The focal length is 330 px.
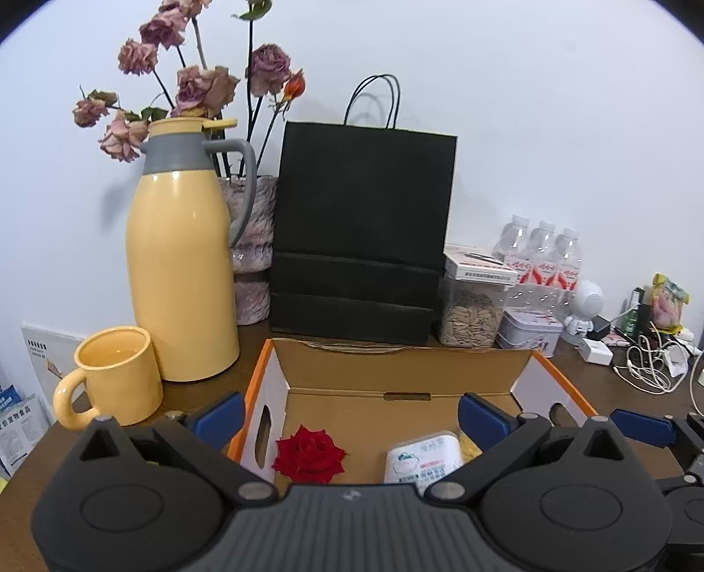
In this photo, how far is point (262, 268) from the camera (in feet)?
1.59

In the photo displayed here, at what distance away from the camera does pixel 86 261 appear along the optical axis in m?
0.59

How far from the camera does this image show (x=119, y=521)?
40mm

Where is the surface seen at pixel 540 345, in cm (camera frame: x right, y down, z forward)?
(32.4, 4.8, 49.6)

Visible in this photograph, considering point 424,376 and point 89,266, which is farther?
point 89,266

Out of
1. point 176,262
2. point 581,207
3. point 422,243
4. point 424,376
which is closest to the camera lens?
point 176,262

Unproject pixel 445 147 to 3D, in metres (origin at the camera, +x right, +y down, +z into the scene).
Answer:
(0.128, -0.237, 0.398)

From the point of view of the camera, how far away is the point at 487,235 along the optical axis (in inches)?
22.15

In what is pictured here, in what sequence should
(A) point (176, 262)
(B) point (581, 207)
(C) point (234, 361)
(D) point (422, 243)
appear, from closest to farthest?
(A) point (176, 262) < (C) point (234, 361) < (D) point (422, 243) < (B) point (581, 207)

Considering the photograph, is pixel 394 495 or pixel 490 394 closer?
pixel 394 495

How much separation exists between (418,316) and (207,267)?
31.2cm

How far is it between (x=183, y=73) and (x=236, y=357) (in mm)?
388

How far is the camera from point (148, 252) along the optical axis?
30.0 centimetres

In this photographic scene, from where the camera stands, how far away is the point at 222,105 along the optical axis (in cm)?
33.2

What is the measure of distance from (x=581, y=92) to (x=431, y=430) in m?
0.70

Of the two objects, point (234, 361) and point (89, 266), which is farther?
point (89, 266)

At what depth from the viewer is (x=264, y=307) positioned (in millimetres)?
531

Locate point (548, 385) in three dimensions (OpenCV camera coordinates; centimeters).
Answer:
(23.1, 7.9, 33.0)

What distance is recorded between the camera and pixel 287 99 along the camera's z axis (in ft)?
0.95

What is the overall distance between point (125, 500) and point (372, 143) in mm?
471

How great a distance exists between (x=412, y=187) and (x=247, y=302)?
0.31 m

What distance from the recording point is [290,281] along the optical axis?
49.1 centimetres

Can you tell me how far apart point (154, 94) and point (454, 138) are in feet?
1.90
